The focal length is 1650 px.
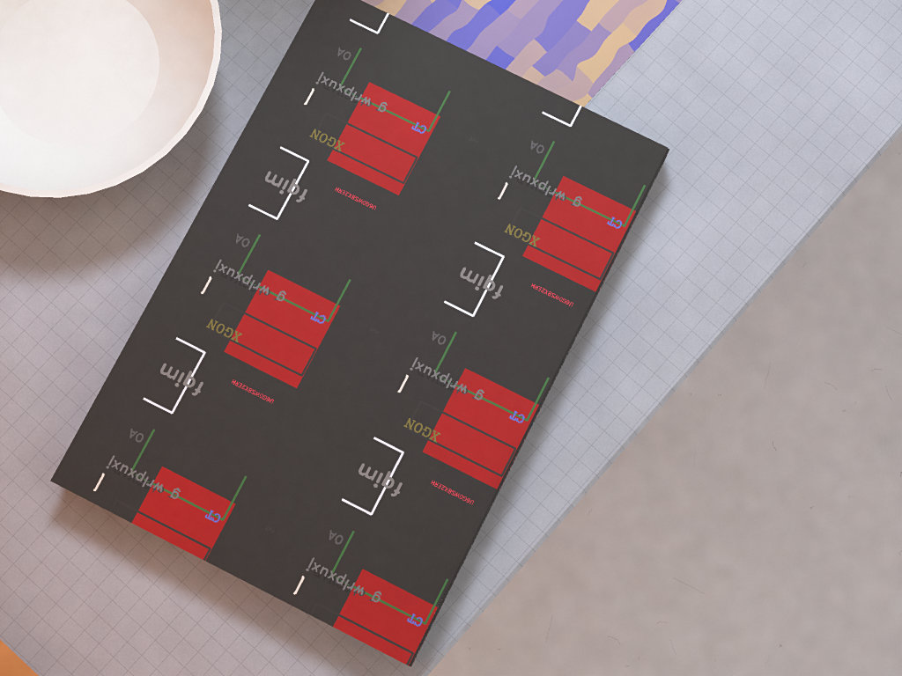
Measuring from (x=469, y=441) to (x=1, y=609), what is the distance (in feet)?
0.693

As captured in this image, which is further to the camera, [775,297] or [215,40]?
[775,297]

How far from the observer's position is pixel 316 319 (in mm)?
705

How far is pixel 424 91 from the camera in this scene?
723mm

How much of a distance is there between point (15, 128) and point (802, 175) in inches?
13.82

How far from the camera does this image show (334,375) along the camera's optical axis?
0.700m

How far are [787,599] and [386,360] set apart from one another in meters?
0.993

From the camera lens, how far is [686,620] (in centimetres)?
159.3

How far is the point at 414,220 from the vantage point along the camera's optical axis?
2.339 feet

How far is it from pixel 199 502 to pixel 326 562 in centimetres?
5.9

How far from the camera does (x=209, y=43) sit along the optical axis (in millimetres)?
715

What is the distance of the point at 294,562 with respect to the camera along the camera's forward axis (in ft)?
2.251

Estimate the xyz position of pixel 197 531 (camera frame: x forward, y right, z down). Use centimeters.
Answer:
(68.8, -10.6, 8.1)

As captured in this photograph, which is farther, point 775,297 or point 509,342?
point 775,297

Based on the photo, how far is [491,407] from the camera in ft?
2.290

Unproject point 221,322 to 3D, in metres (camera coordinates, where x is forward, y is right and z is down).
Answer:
(0.705, -0.098, -0.007)

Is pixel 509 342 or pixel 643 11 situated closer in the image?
pixel 509 342
